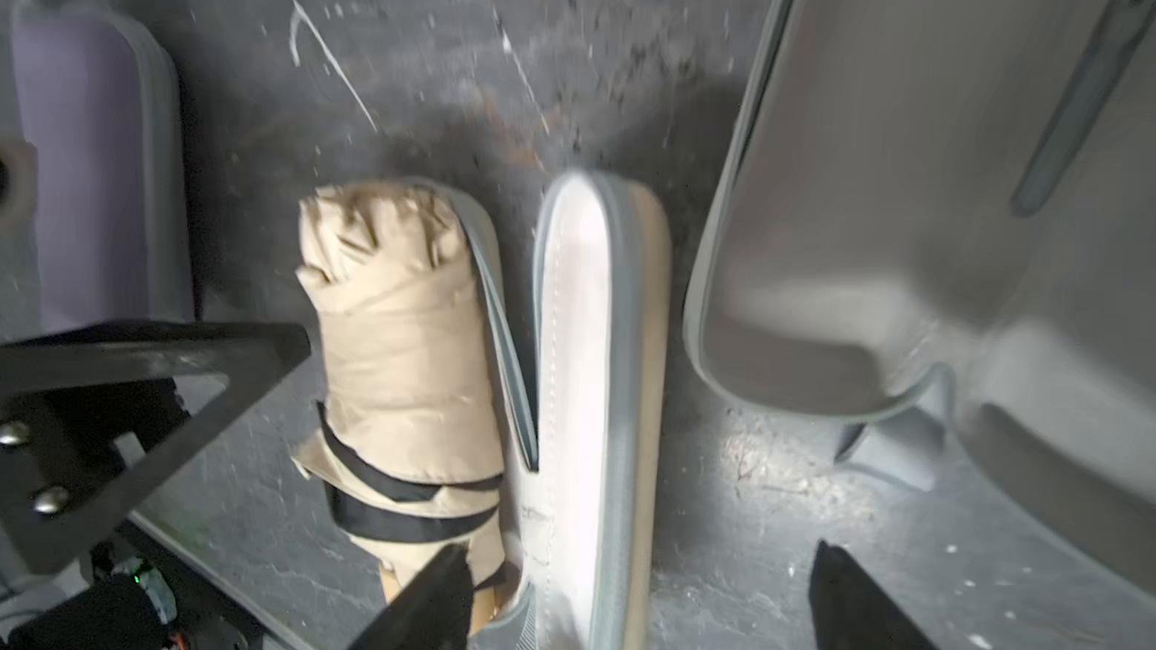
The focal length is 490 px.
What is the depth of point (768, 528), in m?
0.188
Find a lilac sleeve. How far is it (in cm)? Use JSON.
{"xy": [96, 170], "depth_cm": 23.8}
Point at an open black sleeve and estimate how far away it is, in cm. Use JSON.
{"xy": [1037, 224], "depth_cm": 14.3}
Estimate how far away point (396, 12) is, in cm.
20.7
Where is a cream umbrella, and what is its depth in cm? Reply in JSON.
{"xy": [403, 346], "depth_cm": 17.5}
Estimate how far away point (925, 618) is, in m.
0.172
